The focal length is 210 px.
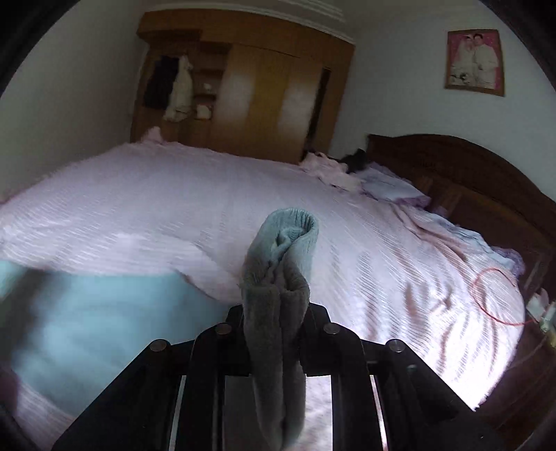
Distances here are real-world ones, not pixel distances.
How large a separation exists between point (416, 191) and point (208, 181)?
3.939 feet

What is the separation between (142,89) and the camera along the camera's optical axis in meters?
2.198

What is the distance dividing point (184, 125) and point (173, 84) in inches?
26.20

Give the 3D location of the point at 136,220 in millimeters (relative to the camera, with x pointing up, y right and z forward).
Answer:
(28, -302, 383)

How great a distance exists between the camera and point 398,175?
1.430 meters

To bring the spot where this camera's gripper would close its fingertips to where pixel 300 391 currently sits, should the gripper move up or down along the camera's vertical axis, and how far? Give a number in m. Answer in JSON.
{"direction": "down", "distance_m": 0.032}

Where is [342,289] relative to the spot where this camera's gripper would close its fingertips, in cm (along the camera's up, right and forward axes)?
(-6.2, 11.1, 22.4)

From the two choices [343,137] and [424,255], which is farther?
[343,137]

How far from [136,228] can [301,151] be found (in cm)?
262.9

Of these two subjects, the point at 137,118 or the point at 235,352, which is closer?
the point at 235,352

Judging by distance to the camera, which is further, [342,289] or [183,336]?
[342,289]

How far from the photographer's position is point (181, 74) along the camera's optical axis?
7.116 feet

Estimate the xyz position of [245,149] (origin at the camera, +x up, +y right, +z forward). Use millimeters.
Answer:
(1075, -418, 2584)

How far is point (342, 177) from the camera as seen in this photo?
1.287 metres

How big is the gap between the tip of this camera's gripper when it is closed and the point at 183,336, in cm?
15.5

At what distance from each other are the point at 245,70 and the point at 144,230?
8.826ft

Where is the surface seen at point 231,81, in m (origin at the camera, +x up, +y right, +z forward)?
(1.917, -0.584, 2.151)

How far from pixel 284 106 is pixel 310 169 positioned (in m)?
1.536

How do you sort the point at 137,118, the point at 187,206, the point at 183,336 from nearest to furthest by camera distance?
the point at 183,336, the point at 187,206, the point at 137,118

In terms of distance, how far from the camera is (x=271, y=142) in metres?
2.590

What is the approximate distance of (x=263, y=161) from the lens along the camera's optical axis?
4.729 ft

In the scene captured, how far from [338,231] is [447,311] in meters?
0.361

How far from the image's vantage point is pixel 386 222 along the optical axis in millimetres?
753

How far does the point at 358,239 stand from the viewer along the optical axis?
56.1cm

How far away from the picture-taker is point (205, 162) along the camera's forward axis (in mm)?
994

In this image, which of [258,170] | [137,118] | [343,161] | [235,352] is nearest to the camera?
[235,352]

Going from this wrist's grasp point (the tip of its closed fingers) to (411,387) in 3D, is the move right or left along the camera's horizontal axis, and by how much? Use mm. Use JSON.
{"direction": "right", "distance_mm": 41}
